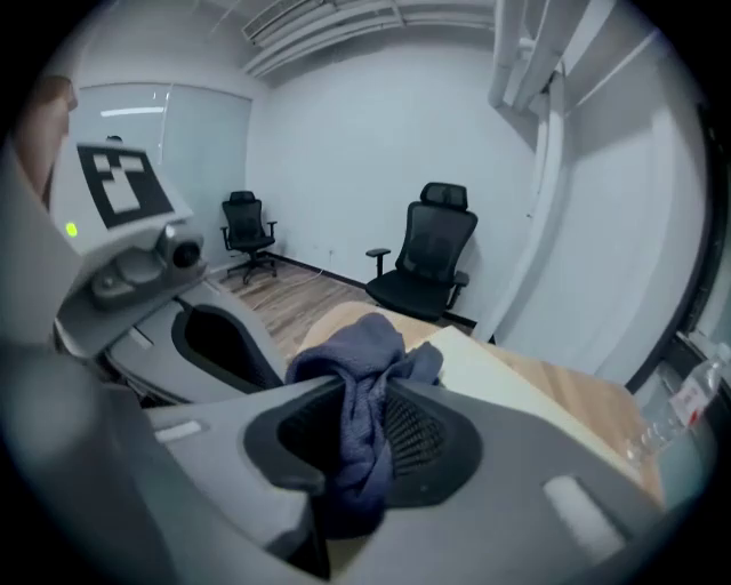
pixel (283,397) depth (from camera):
7 centimetres
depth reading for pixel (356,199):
158 centimetres
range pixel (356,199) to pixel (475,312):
158 centimetres
